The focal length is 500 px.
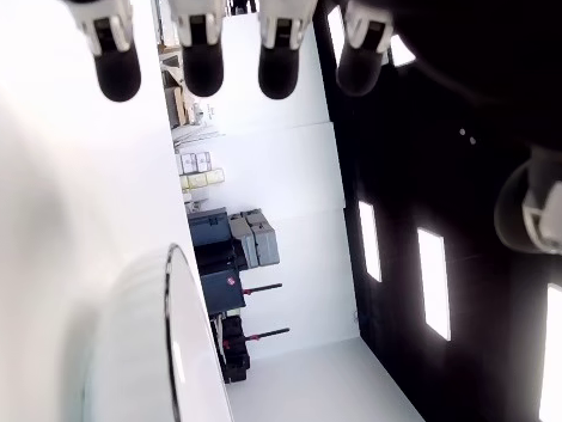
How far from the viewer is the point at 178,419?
105 mm

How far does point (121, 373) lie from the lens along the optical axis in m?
0.115

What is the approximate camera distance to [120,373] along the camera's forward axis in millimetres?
116

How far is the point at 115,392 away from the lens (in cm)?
11.2

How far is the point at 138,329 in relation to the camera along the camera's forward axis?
125 millimetres

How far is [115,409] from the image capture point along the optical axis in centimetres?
10.9

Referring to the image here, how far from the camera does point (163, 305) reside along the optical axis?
0.130m
